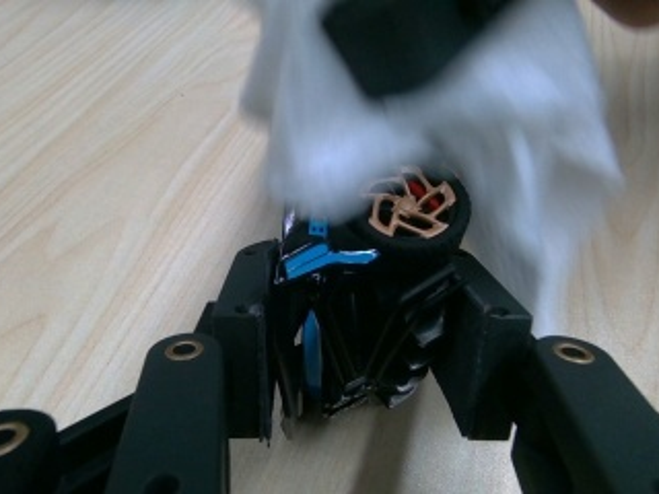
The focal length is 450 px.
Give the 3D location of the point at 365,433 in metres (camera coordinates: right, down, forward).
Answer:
(0.009, 0.049, 0.117)

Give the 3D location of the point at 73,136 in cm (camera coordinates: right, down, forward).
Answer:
(-10.9, -4.7, 18.4)

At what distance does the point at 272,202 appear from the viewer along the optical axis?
16.3cm

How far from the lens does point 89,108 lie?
0.196 meters

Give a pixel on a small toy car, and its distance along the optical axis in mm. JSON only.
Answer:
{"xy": [359, 309], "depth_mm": 83}

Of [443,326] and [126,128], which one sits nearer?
[443,326]

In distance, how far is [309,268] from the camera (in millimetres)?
79

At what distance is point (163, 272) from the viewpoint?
145 millimetres

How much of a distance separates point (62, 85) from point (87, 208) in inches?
3.37

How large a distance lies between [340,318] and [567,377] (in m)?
0.037

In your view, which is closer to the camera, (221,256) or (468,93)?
(468,93)

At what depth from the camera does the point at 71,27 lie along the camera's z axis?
9.30 inches

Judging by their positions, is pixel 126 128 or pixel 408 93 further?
pixel 126 128

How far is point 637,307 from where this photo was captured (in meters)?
0.141

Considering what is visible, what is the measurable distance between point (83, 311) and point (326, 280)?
9.5 cm

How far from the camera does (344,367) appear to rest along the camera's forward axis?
83mm

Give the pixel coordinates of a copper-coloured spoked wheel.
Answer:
(410, 208)

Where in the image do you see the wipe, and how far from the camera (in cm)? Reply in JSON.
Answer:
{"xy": [449, 114], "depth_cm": 7.6}

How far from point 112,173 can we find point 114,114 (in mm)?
39

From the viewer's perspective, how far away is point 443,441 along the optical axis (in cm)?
11.7
